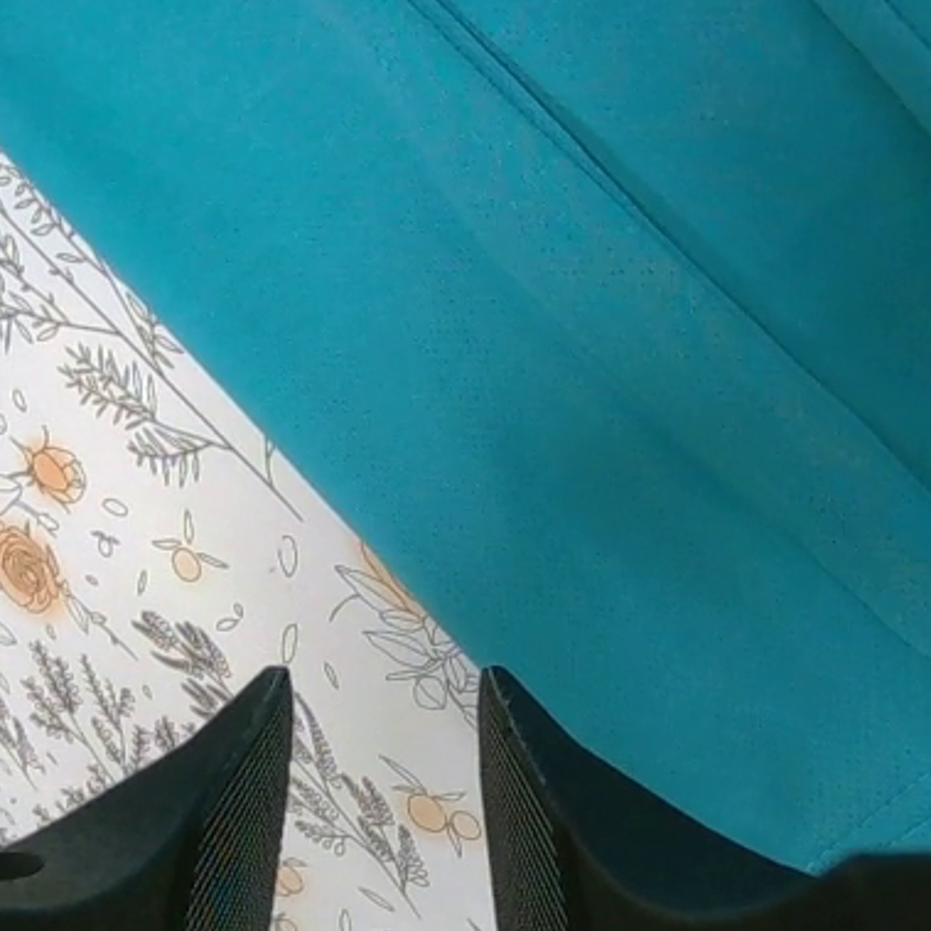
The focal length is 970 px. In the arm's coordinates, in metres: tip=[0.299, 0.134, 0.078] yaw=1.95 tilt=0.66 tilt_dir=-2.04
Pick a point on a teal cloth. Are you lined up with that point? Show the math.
Teal cloth: at (711, 313)
Going straight down, the gripper lands at: (520, 556)
Gap right in the picture ≈ 0.032 m
Gap up in the picture ≈ 0.051 m
Picture right, in the arm's axes = (cos(yaw), sin(yaw)) = (cos(1.95), sin(1.95)) = (-0.370, 0.929)
Picture up, in the arm's axes = (-sin(yaw), cos(yaw)) = (-0.929, -0.370)
Move = gap right × picture right + gap up × picture up = 0.032 × (-0.370, 0.929) + 0.051 × (-0.929, -0.370) = (-0.059, 0.011) m
Goal = tip + move = (0.299, 0.134) + (-0.059, 0.011) = (0.240, 0.145) m
Distance to move = √((-0.059)² + 0.011²) = 0.060 m
Lined up (within 0.02 m)? 0.060 ≥ 0.02, so no
